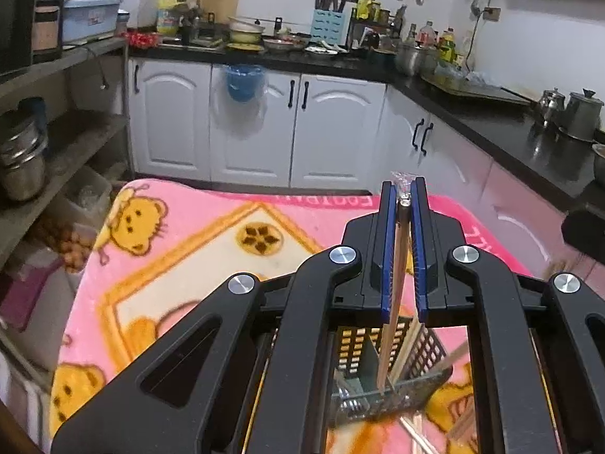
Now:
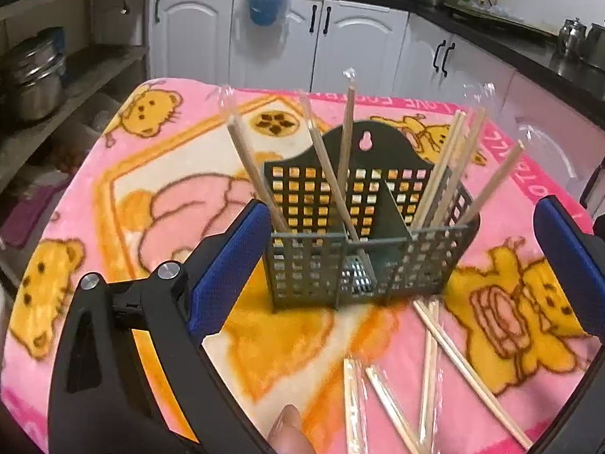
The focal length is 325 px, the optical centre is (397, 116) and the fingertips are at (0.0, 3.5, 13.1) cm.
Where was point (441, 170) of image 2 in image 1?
[417, 327]
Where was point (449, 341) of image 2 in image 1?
[431, 447]
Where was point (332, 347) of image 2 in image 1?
out of view
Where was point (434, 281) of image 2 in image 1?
[417, 401]
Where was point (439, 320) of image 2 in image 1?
[422, 430]
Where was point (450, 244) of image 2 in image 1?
[427, 384]
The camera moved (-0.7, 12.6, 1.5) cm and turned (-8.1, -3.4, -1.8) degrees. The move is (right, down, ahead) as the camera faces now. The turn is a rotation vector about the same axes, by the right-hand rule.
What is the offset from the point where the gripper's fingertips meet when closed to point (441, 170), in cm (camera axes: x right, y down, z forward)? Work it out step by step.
Match in image 1: (417, 327)
Lens distortion: too large to triangulate
Depth by eye ≈ 30.6 cm
Right of the camera = (x - centre x) × depth / focal length = (441 - 397) × 30.6 / 325 = 4.1 cm
Down from the camera = (y - centre y) × depth / focal length = (170 - 116) × 30.6 / 325 = 5.1 cm
From the fingertips = (right, down, depth) - fingertips = (4.1, 5.1, 30.6) - (0.0, 3.5, 13.1) = (4.1, 1.6, 17.5) cm
Between the fingers? no
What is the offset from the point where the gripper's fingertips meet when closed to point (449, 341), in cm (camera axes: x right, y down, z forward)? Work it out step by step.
Match in image 1: (431, 447)
Lens distortion: too large to triangulate
Depth by eye ≈ 24.3 cm
Right of the camera ≈ 4.7 cm
Down from the camera ≈ 20.7 cm
From the fingertips = (right, down, depth) - fingertips = (4.7, 20.7, 24.3) - (0.0, 3.5, 13.1) = (4.7, 17.2, 11.2) cm
Between the fingers? no
